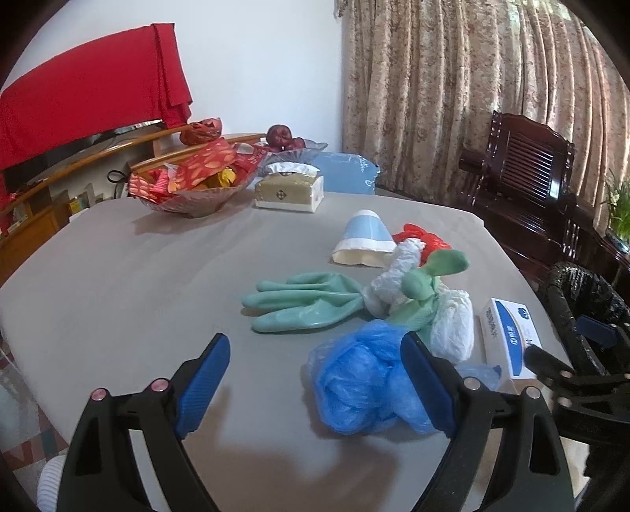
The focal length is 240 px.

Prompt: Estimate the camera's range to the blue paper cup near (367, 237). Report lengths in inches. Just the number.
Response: 11.7

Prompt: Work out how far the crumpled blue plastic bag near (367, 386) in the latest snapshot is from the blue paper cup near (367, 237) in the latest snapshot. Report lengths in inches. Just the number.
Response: 8.0

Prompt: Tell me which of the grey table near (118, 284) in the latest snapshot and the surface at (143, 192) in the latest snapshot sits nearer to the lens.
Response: grey table near (118, 284) in the latest snapshot

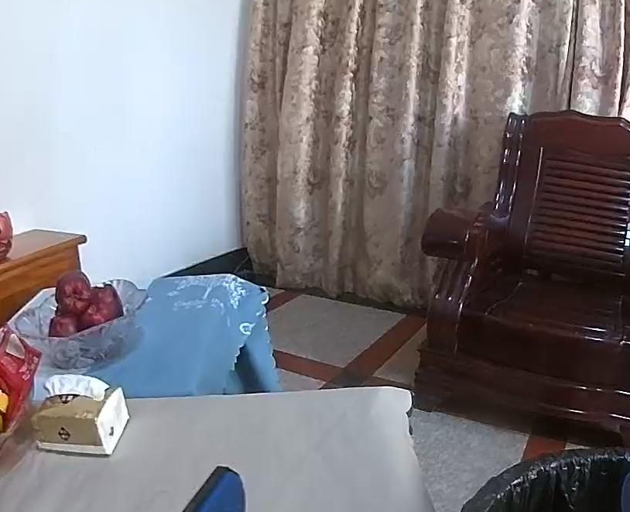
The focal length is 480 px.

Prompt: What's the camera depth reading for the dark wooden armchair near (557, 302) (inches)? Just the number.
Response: 53.7

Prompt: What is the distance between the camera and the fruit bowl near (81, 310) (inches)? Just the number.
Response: 30.2

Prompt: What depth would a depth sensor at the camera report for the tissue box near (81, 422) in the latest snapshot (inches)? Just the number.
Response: 20.5

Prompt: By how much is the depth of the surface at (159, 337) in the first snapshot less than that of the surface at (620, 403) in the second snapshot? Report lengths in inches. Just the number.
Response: 33.4

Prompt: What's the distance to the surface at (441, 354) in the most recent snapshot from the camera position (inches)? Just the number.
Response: 53.8

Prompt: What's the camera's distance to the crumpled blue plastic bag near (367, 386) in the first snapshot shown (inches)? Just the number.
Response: 5.1

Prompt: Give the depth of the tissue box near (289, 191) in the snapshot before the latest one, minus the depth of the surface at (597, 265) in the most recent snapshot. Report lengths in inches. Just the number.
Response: -43.3

